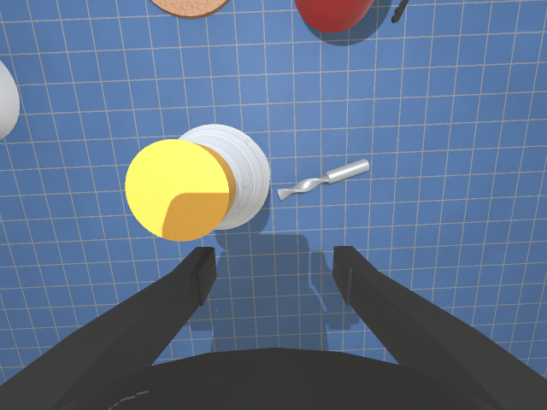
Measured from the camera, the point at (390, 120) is eight inches away.
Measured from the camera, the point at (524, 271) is ten inches away.
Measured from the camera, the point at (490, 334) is ten inches away.
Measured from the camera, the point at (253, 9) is eight inches away.
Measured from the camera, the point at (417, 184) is nine inches away.
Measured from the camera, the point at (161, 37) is eight inches away.
